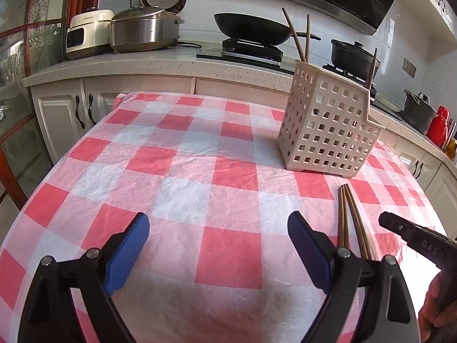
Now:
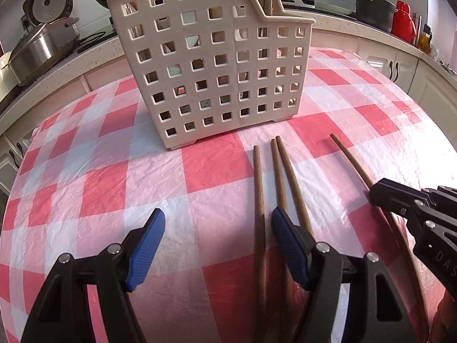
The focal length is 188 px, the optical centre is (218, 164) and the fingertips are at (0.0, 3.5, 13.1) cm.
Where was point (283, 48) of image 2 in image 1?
[366, 137]
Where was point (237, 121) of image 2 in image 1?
[328, 168]
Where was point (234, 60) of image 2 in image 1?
[345, 135]
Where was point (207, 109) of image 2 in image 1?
[320, 155]
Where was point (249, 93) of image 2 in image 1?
[341, 155]
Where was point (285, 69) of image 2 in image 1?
[361, 149]
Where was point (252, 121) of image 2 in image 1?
[333, 171]
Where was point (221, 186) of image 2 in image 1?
[317, 199]
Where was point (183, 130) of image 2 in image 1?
[303, 160]
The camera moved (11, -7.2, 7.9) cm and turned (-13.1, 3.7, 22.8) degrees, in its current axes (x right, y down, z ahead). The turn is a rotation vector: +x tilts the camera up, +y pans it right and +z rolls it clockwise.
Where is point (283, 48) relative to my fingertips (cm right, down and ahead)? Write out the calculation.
Same point in image 1: (366, 137)
Lens distortion: too large to triangulate
Depth by eye ≈ 12.2 cm
Right of the camera ≈ 5.1 cm
Down from the camera ≈ -9.2 cm
Offset = (right, down, depth) - fingertips = (5.1, -9.2, 12.2) - (0.0, 3.5, 13.1) = (5.1, -12.7, -0.9) cm
Between the fingers? no
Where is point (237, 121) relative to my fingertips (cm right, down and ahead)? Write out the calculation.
Same point in image 1: (328, 168)
Lens distortion: too large to triangulate
Depth by eye ≈ 16.8 cm
Right of the camera = (x - centre x) × depth / focal length = (237 - 218) × 16.8 / 188 = 1.7 cm
Down from the camera = (y - centre y) × depth / focal length = (121 - 164) × 16.8 / 188 = -3.8 cm
Offset = (right, down, depth) - fingertips = (1.7, -3.8, 16.8) - (0.0, 3.5, 13.1) = (1.7, -7.3, 3.7) cm
Between the fingers? no
